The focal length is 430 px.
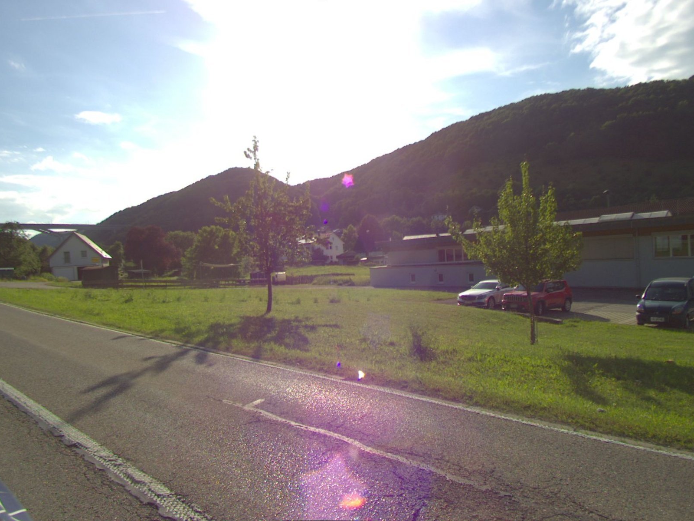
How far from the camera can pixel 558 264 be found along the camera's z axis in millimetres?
10666

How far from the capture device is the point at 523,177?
11368 mm

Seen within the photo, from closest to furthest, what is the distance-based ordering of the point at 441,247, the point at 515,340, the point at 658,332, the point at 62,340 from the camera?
the point at 62,340
the point at 515,340
the point at 658,332
the point at 441,247

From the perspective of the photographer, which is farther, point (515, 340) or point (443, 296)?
point (443, 296)

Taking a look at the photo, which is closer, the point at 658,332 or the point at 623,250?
the point at 658,332

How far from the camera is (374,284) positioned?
47.0 m

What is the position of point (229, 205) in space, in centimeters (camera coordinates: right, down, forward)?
(-481, -220, 1747)

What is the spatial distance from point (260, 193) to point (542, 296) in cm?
1413

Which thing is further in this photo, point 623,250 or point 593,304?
point 623,250

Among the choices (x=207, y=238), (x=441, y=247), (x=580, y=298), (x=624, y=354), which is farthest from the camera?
(x=207, y=238)

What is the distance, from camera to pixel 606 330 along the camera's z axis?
1700 cm

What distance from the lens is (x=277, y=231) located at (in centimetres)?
1801

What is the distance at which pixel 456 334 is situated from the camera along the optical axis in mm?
12838

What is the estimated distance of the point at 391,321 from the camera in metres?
15.5

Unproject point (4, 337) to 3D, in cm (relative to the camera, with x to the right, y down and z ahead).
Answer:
(-742, 161, 901)

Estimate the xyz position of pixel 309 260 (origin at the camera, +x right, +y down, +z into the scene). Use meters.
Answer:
(-1.70, 0.01, 19.44)

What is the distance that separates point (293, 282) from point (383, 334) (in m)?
46.0

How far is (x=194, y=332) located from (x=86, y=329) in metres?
2.47

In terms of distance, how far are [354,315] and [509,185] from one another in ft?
25.0

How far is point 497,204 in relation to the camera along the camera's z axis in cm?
1173

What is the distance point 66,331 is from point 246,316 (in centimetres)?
622

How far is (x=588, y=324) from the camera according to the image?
18217mm

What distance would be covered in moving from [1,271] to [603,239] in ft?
218
